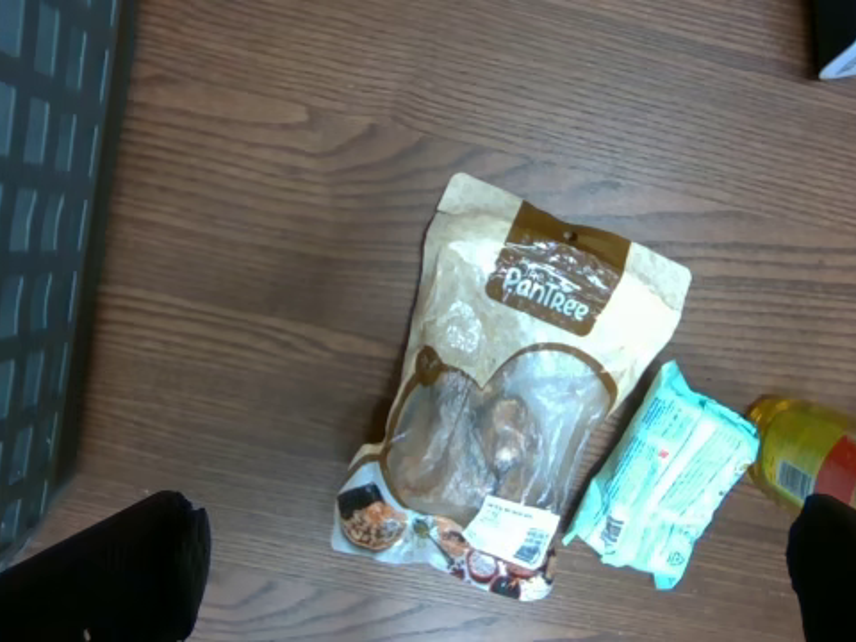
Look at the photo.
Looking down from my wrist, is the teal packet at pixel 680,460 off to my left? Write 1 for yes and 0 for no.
0

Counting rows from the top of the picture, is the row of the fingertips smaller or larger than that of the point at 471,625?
The row number is smaller for the fingertips.

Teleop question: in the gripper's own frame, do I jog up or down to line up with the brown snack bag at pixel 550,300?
In the gripper's own frame, the vertical direction toward the brown snack bag at pixel 550,300 is down.

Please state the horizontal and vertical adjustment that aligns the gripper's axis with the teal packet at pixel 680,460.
Aligning the claw with the teal packet at pixel 680,460 in the gripper's own frame takes 11.8 centimetres to the right and 14.9 centimetres down.

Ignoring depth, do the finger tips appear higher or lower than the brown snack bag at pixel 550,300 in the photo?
In the photo, the finger tips appear lower than the brown snack bag at pixel 550,300.

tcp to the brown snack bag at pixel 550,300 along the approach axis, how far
The axial distance from the jaws to the brown snack bag at pixel 550,300 is 23.8 centimetres.

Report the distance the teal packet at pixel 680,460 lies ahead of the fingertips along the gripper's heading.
The forward offset of the teal packet at pixel 680,460 from the gripper's fingertips along the gripper's pointing direction is 19.8 centimetres.

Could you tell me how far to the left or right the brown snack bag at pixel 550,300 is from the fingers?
Seen from the wrist camera, the brown snack bag at pixel 550,300 is offset from the fingertips by 4.1 centimetres to the right.

